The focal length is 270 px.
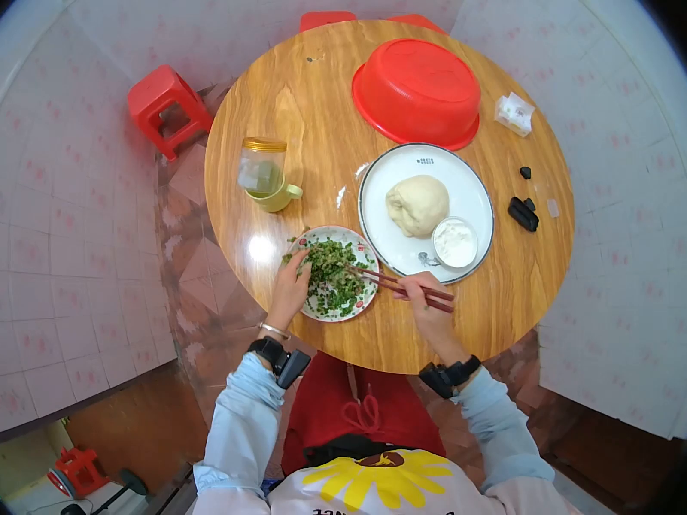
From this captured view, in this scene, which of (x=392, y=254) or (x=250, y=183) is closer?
(x=250, y=183)

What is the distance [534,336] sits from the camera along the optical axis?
1.394m

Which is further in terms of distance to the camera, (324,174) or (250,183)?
(324,174)

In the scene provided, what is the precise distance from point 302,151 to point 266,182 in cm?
18.6

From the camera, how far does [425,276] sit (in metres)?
0.390

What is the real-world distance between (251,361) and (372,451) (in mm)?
228

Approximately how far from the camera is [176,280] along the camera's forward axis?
1280 millimetres

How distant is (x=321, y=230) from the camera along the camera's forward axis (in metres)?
0.566

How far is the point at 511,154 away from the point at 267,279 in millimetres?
794

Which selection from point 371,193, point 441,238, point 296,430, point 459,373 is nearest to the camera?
point 459,373

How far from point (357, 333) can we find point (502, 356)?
4.682 feet

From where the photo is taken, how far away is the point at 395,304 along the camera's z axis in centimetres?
58.2

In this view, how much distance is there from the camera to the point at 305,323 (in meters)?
0.573

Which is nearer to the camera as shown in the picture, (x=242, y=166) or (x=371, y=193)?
(x=242, y=166)

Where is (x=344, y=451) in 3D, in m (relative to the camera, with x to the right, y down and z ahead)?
(0.007, 0.283, 0.312)

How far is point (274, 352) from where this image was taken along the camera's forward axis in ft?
1.259

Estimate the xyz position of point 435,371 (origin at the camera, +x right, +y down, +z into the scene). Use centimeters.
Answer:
(15.4, 18.6, 38.7)

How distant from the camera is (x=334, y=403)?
45.0cm

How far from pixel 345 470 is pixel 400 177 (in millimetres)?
593

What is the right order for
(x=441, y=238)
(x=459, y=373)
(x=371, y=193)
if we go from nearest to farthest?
(x=459, y=373) < (x=441, y=238) < (x=371, y=193)

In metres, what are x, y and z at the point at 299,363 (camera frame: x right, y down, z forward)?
(-0.068, 0.170, 0.397)

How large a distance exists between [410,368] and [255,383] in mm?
373

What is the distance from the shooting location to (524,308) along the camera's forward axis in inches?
23.73
